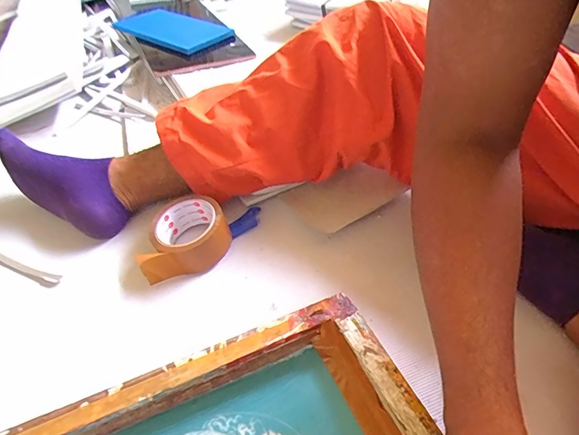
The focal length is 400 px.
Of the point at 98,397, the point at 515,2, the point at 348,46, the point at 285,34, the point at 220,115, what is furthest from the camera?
the point at 285,34

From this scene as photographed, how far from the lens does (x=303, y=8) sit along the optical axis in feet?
3.373

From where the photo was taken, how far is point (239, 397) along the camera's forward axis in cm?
40.4

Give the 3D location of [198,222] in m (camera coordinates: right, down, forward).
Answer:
(-0.131, 0.007, 0.568)

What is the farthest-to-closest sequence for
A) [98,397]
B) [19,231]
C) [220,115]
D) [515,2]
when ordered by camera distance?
1. [19,231]
2. [220,115]
3. [98,397]
4. [515,2]

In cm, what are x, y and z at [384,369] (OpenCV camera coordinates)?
(9.1, 14.6, 38.0)

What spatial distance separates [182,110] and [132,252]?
207 millimetres

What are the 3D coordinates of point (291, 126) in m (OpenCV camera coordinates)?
(0.003, -0.119, 0.519)

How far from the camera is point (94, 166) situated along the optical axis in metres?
0.571

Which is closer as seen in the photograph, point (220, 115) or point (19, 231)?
point (220, 115)

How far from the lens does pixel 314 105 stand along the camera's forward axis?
50.8 cm

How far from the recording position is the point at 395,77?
0.472 meters

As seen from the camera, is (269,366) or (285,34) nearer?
(269,366)

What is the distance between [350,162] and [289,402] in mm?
303

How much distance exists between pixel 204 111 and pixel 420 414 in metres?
0.439

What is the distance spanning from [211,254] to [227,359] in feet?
0.469

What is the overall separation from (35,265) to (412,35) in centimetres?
56.1

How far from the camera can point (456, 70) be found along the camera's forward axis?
295 mm

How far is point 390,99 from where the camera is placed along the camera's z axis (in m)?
0.477

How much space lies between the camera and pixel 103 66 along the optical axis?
88.1 centimetres

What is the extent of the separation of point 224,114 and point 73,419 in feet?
1.256

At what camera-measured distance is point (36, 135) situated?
77.4cm

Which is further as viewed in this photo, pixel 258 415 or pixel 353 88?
pixel 353 88
